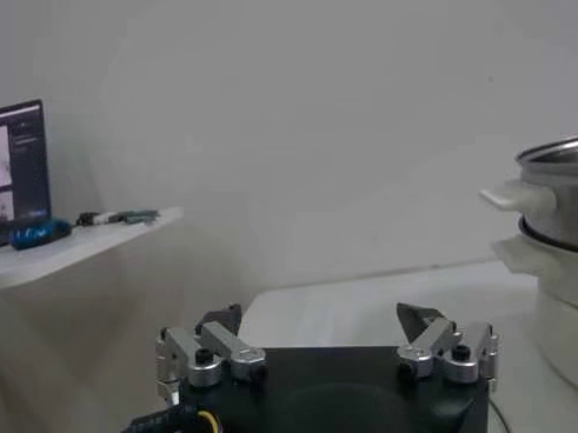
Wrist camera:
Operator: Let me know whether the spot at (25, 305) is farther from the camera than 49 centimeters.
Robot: Yes
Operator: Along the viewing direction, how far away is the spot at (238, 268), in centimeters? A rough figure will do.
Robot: 83 centimeters
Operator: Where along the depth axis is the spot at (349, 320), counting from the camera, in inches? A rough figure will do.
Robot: 23 inches
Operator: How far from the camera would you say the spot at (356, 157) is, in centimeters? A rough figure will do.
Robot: 74 centimeters
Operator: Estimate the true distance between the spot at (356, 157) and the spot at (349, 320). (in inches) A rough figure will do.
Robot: 12 inches
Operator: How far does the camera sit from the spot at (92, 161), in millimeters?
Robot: 859 millimeters
